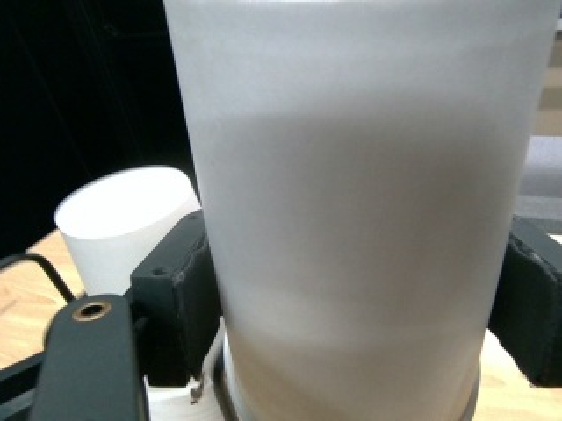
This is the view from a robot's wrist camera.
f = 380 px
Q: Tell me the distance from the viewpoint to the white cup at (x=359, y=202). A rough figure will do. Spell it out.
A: Five centimetres
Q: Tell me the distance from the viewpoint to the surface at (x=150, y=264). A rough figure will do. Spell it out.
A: Seven centimetres
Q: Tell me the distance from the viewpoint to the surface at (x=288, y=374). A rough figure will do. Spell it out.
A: Seven centimetres
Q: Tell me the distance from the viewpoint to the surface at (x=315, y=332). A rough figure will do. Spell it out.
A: Six centimetres
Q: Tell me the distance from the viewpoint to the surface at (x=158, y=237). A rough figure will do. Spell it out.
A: Fifteen centimetres
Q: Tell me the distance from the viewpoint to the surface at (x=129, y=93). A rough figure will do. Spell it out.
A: One hundred thirty-three centimetres
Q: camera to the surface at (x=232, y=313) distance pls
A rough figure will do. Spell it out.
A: Eight centimetres
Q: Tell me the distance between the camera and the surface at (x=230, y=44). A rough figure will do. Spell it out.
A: Five centimetres
